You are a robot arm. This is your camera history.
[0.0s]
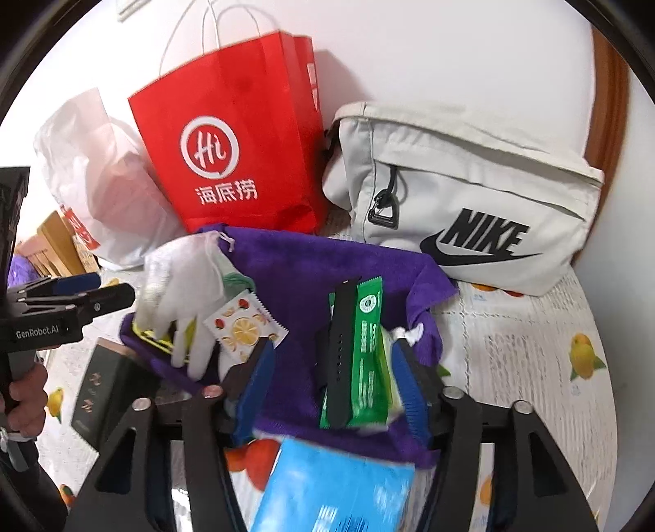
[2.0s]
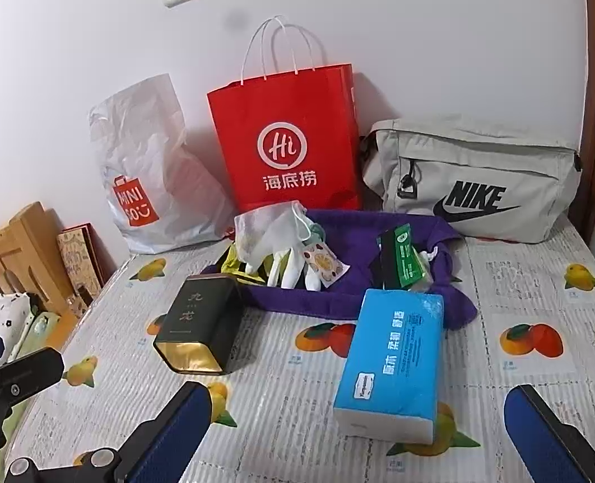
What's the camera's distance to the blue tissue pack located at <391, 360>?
around 28.9 cm
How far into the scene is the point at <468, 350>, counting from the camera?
around 34.0 cm
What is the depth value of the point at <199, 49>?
around 60.7 cm
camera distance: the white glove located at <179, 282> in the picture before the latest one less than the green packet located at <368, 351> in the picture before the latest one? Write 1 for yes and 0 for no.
0
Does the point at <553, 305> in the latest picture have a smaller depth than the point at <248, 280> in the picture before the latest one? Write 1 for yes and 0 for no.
0
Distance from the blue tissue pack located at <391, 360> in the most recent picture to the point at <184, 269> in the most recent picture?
around 43.1 cm
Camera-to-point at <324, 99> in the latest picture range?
around 51.4 cm
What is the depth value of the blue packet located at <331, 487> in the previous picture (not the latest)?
around 11.1 cm
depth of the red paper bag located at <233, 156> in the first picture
around 25.3 cm
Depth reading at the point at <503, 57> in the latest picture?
around 50.1 cm
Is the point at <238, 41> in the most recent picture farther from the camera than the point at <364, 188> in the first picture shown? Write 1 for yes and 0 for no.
1
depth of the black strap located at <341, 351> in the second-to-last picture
around 19.7 cm
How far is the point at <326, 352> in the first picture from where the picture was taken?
around 21.7 cm
